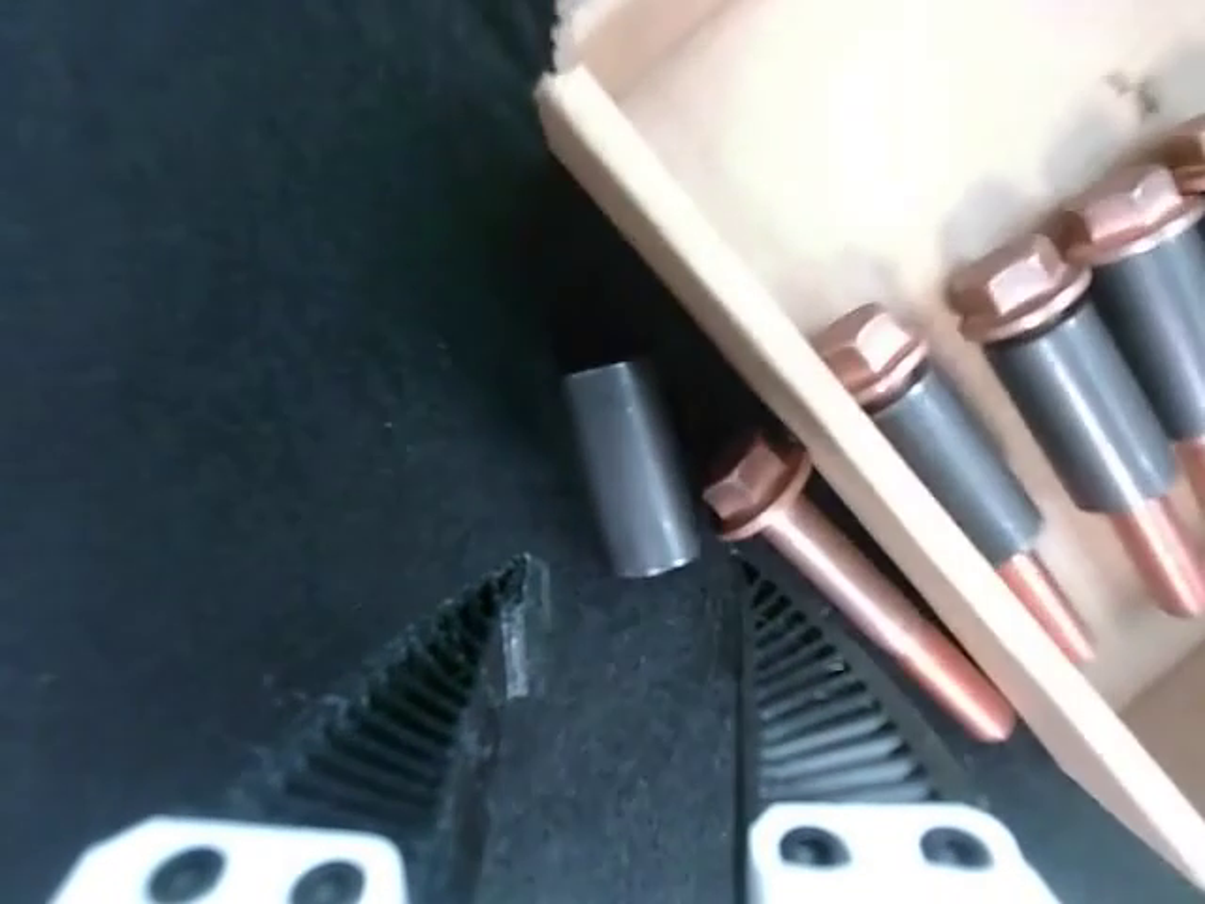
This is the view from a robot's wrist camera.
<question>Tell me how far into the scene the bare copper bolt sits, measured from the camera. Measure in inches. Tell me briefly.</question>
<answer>Somewhere near 6 in.</answer>
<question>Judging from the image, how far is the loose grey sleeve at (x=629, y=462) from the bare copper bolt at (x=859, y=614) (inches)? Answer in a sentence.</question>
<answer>The distance is about 2 in.</answer>
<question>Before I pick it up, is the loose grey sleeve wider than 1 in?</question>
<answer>No.</answer>
